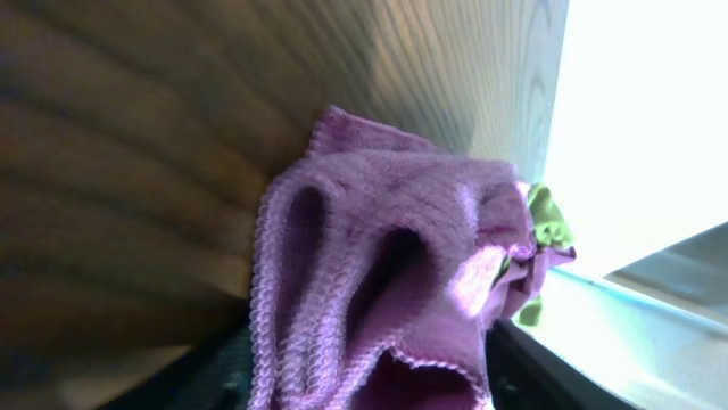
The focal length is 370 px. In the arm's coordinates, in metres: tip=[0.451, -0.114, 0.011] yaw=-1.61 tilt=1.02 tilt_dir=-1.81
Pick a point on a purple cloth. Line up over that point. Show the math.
Purple cloth: pixel (395, 220)
Going straight down, the gripper lands at: (363, 336)
Error right in the picture ≈ 0.012 m
Error up in the picture ≈ 0.030 m
Picture right, in the arm's axes = (cos(yaw), sin(yaw)) = (cos(-1.61), sin(-1.61)) = (-0.039, -0.999)
Picture up, in the arm's axes = (-sin(yaw), cos(yaw)) = (0.999, -0.039)
Move = error right * picture right + error up * picture up = 0.012 * (-0.039, -0.999) + 0.030 * (0.999, -0.039) = (0.030, -0.013) m
Goal = tip + move = (0.451, -0.114) + (0.030, -0.013) = (0.481, -0.127) m
Length of the move = sqrt(0.030^2 + (-0.013)^2) = 0.033 m
Lined up to begin with (within 0.02 m)? 0.033 >= 0.02, so no
